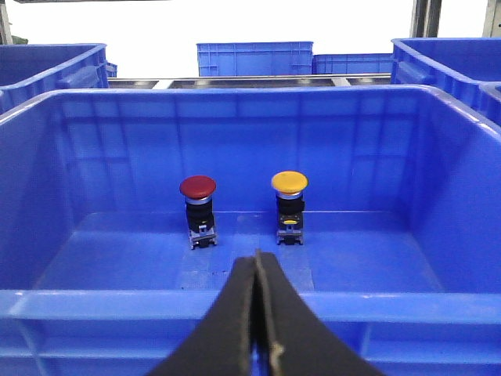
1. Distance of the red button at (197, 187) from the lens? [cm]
Approximately 40.9 centimeters
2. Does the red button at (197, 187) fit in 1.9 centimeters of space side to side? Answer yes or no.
No
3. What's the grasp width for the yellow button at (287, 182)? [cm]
Approximately 3.8 centimeters
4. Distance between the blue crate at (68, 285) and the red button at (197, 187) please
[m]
Approximately 0.161 meters
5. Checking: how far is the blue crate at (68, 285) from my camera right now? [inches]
Approximately 15.3 inches
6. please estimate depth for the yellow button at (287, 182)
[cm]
Approximately 40.9 centimeters
